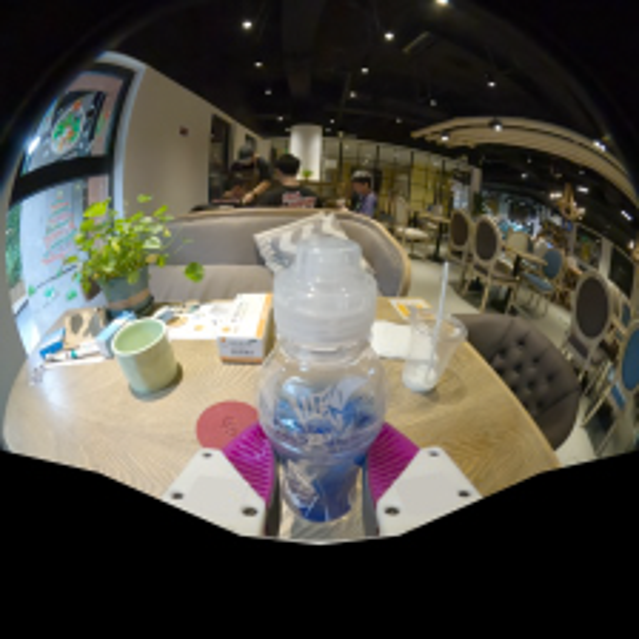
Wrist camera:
Estimate depth: the surface at (229, 278). Measure in feet. A rough figure will do.
Approx. 4 ft
The surface at (477, 298) vs the surface at (121, 280), which is nearer the lens?
The surface at (121, 280)
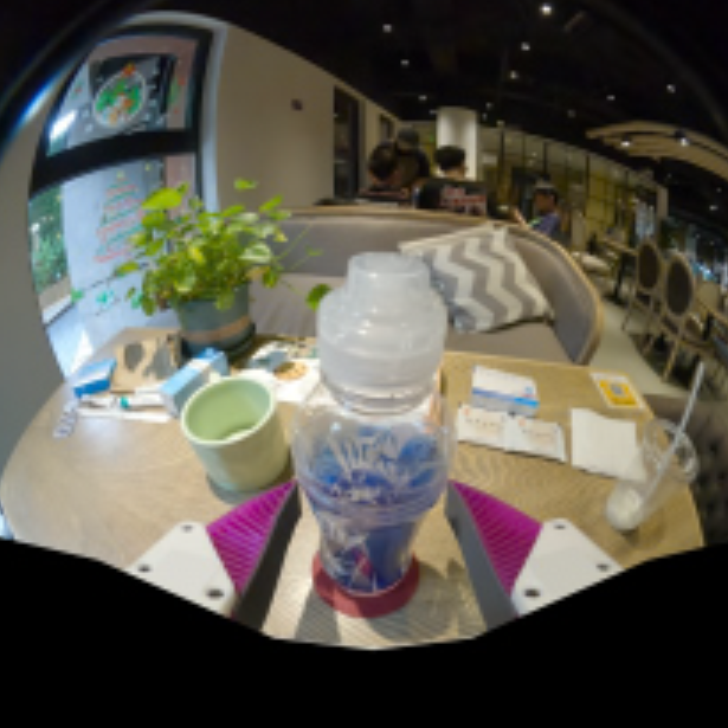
Estimate depth: the surface at (285, 474). Measure in feet. A rough figure will do.
Approx. 1 ft
The surface at (626, 314) vs the surface at (509, 261), which is nearer the lens?
The surface at (509, 261)
